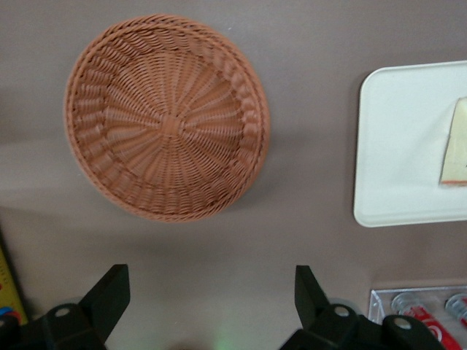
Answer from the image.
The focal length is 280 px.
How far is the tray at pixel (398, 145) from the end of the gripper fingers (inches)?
17
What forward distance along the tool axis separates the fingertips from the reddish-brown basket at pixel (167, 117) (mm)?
294
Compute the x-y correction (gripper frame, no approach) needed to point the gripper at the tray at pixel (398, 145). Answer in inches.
11 to the right, 2 up
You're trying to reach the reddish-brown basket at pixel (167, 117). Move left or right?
left
